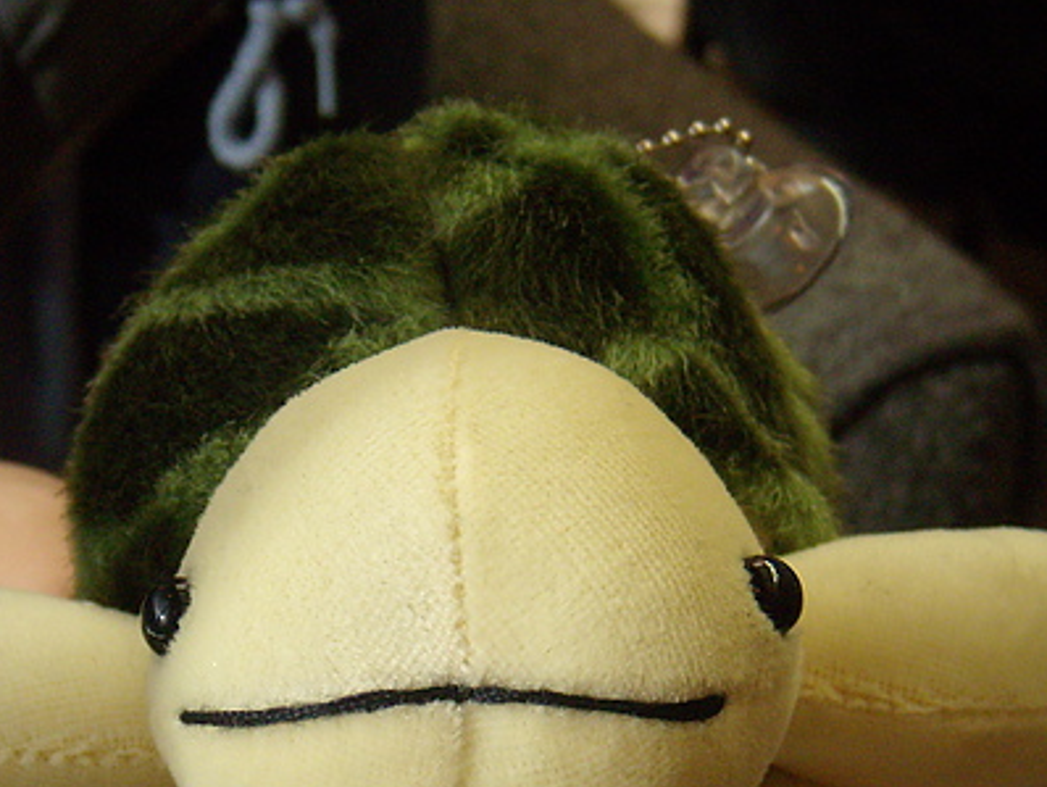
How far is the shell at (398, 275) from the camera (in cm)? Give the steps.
Edge pixels: (66, 470), (818, 401)
Physical size ~ 11.4 cm
Apparent size = sqrt((818 - 66)**2 + (470 - 401)**2) = 755 px
Focal length ~ 2410 px
Depth = focal length * physical size / apparent size = 2410 * 11.4 / 755 = 36.4 cm
